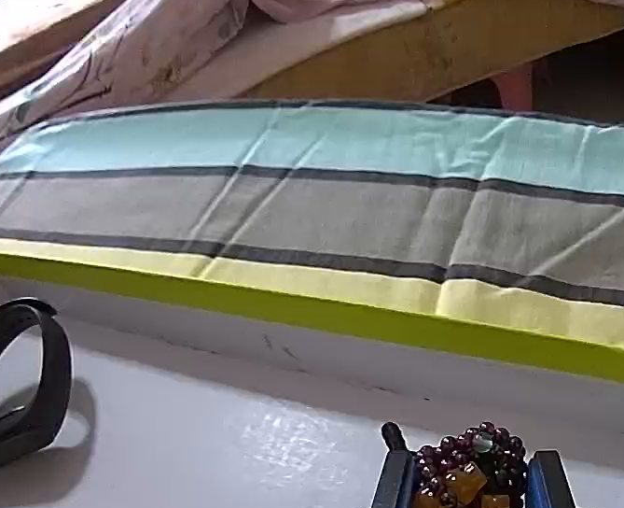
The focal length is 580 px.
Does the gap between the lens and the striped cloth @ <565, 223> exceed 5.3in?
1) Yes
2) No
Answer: 1)
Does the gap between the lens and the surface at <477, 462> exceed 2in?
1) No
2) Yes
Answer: 2)
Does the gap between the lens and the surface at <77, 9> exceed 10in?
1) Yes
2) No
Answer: 1)
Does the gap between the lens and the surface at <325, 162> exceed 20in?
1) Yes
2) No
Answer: 2)
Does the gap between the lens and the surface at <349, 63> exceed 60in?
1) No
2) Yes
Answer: 1)
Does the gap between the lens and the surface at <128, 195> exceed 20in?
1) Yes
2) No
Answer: 2)
